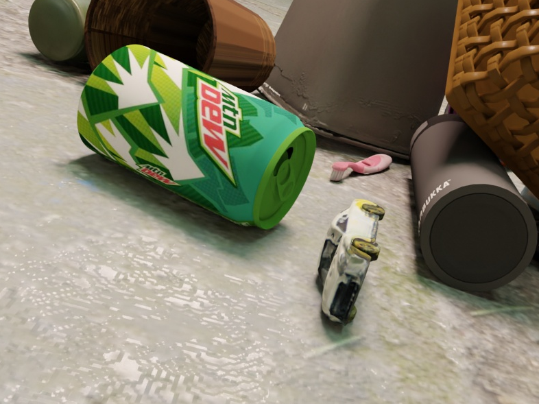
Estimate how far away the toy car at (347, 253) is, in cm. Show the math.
Edges: (365, 199), (329, 320)
Physical size across the line of sight: about 7.7 cm
Apparent size = sqrt((365 - 329)^2 + (320 - 199)^2) = 126 px
Focal length: about 630 px
Distance from the camera = focal length * physical size / apparent size = 630 * 7.7 / 126 = 38.5 cm
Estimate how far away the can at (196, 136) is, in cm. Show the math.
Edges: (85, 83), (303, 187)
Physical size across the line of sight: about 16.6 cm
Apparent size = sqrt((303 - 85)^2 + (187 - 83)^2) = 242 px
Distance from the camera = focal length * physical size / apparent size = 630 * 16.6 / 242 = 43.2 cm
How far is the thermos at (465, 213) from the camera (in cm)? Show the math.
Edges: (415, 130), (510, 281)
Physical size across the line of sight: about 15.7 cm
Apparent size = sqrt((510 - 415)^2 + (281 - 130)^2) = 178 px
Distance from the camera = focal length * physical size / apparent size = 630 * 15.7 / 178 = 55.6 cm
